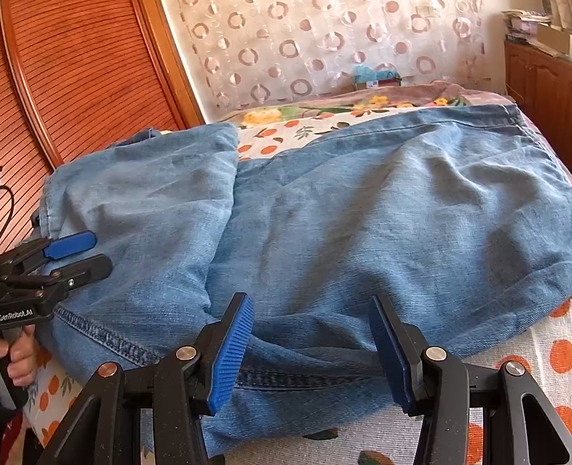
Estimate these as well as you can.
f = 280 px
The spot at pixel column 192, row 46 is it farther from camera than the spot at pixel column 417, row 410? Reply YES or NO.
YES
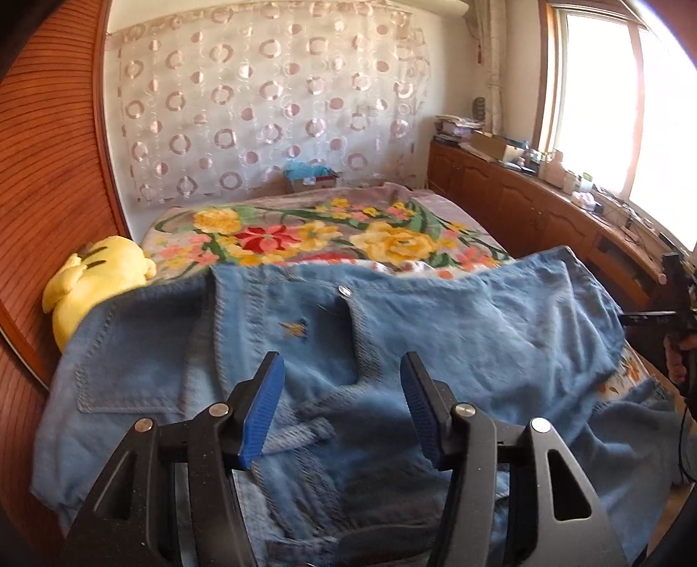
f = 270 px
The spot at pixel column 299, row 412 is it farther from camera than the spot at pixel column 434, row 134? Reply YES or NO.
NO
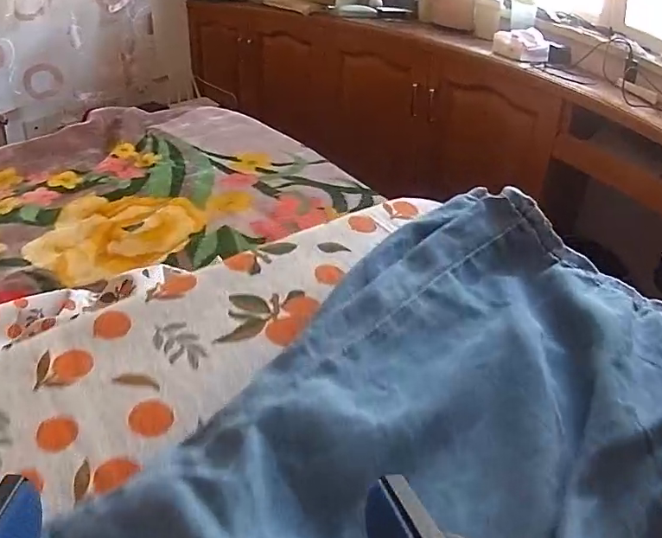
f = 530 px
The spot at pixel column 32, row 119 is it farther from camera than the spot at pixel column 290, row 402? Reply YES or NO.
YES
